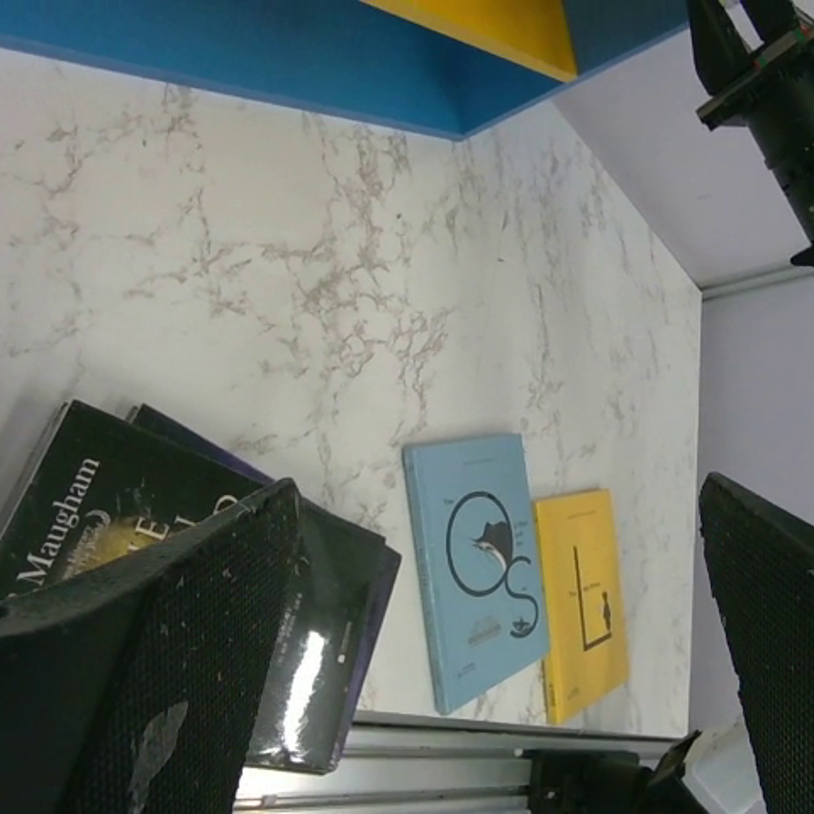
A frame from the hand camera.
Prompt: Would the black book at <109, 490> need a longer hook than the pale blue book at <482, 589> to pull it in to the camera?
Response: no

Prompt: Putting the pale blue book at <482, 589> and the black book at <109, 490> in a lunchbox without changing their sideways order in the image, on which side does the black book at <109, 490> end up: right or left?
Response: left

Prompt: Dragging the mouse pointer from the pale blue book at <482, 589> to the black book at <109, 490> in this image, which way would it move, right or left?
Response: left

